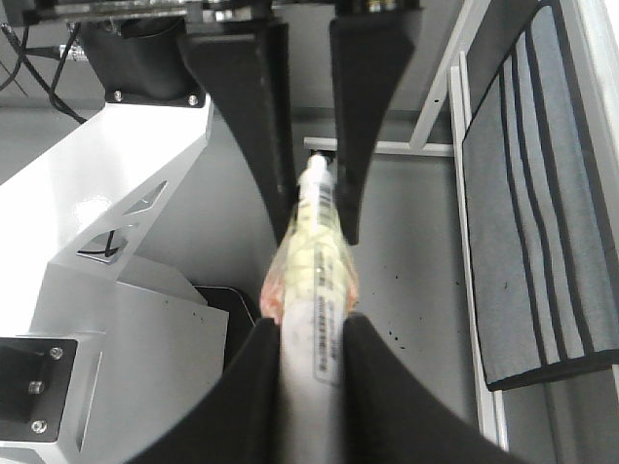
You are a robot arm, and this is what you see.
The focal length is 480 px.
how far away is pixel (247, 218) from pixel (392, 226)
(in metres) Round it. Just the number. 0.37
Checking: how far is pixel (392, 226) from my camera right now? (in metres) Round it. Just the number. 1.20
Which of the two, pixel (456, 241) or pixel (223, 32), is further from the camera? pixel (456, 241)
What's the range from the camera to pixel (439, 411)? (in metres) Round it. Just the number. 0.07
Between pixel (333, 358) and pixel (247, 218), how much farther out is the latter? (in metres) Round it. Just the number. 1.12
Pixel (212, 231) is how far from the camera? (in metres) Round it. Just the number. 1.20
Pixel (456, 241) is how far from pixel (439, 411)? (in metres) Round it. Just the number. 1.16
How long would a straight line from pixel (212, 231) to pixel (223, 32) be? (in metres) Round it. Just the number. 1.11
